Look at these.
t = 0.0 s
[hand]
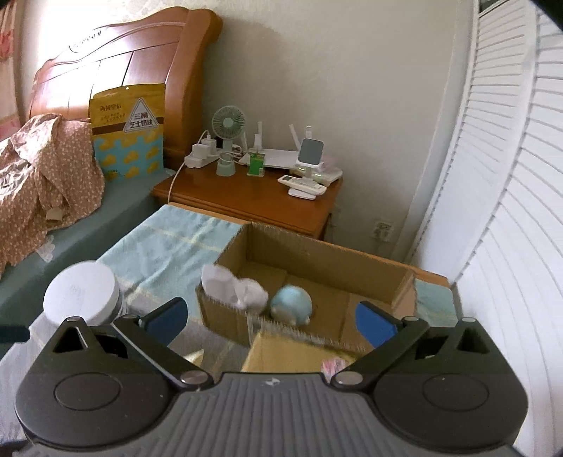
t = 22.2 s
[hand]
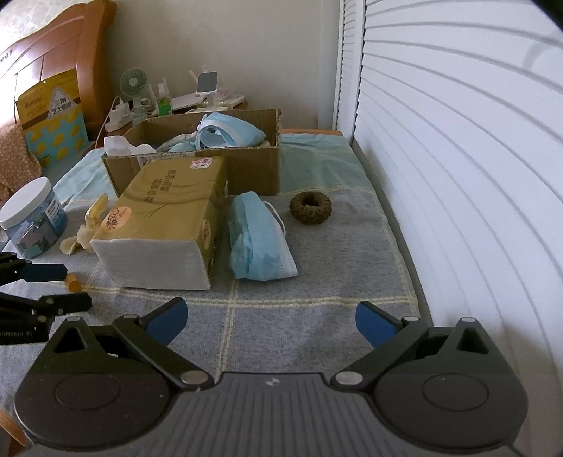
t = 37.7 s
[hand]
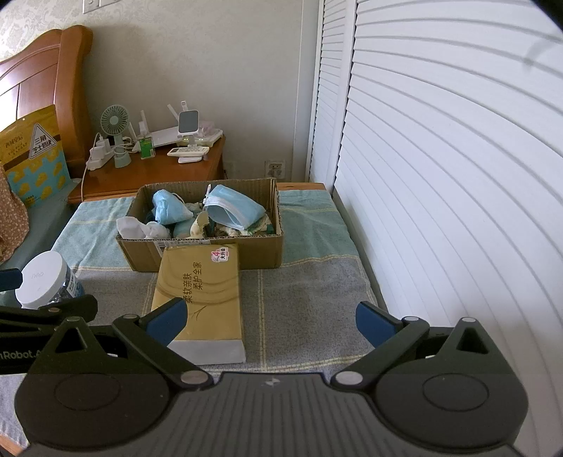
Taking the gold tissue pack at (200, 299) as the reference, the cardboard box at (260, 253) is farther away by 0.09 m.
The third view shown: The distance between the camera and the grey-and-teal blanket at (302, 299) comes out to 0.33 m.
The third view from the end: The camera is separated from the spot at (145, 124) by 0.71 m.
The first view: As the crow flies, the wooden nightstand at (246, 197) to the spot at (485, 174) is 0.59 m.
